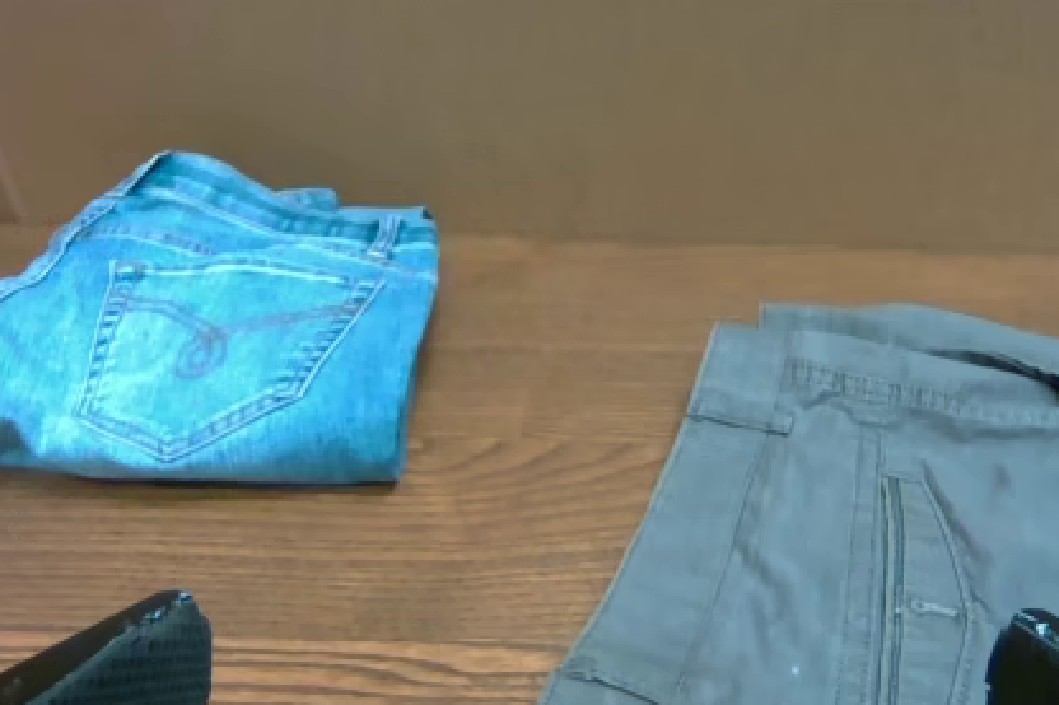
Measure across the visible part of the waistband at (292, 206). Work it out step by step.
Real size: about 19.3 cm
Opposite edges: (139, 169), (436, 241)
Apparent size = sqrt((436 - 139)^2 + (241 - 169)^2) = 306 px
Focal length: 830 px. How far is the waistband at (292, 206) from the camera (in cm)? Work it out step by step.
Distance = focal length * real size / apparent size = 830 * 19.3 / 306 = 52.3 cm
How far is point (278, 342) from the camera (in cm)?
39.8
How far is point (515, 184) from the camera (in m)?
0.60
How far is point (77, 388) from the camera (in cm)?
37.3
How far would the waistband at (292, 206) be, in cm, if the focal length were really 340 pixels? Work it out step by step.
Distance = focal length * real size / apparent size = 340 * 19.3 / 306 = 21.4 cm
